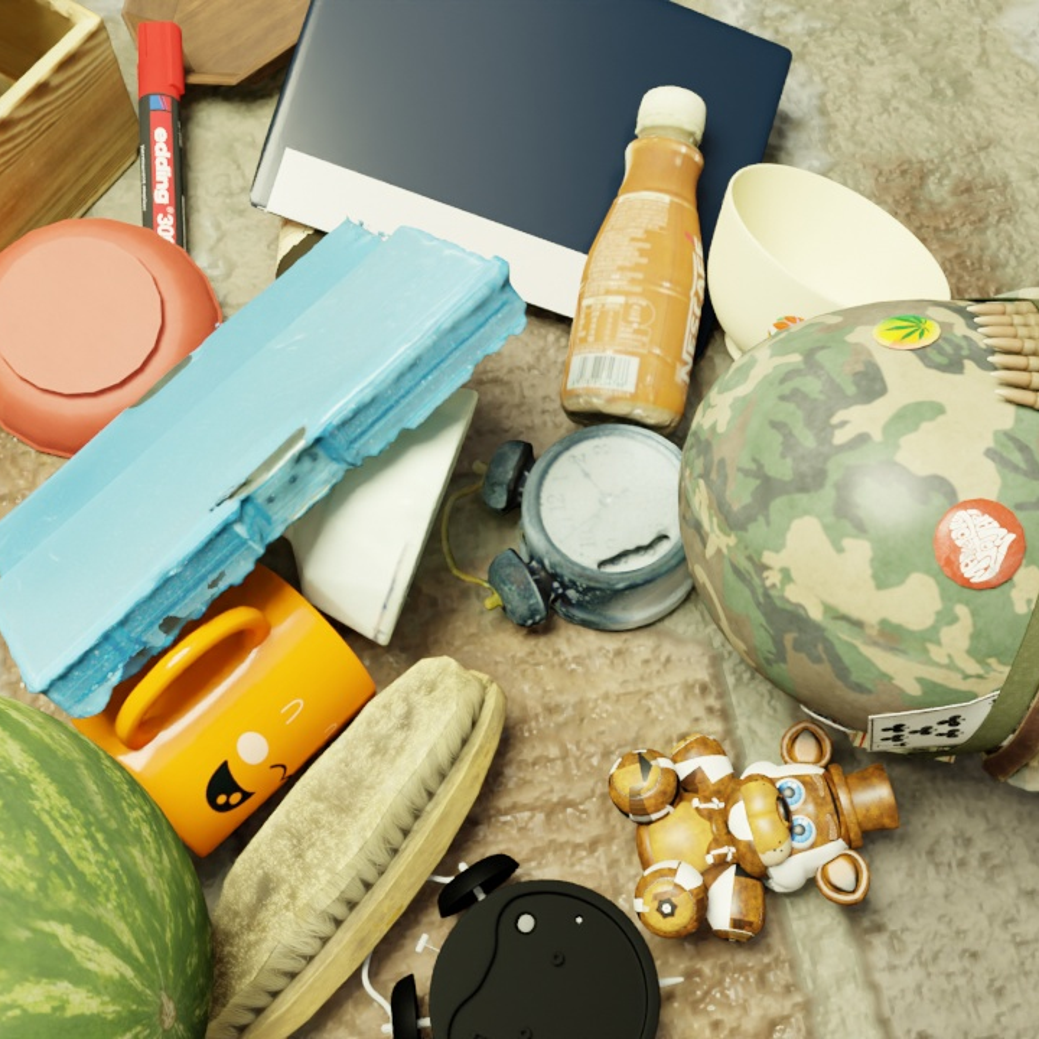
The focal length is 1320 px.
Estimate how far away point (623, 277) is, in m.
0.604
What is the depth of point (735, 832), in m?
0.516
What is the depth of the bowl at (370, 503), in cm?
56.6
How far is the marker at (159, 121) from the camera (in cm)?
68.0
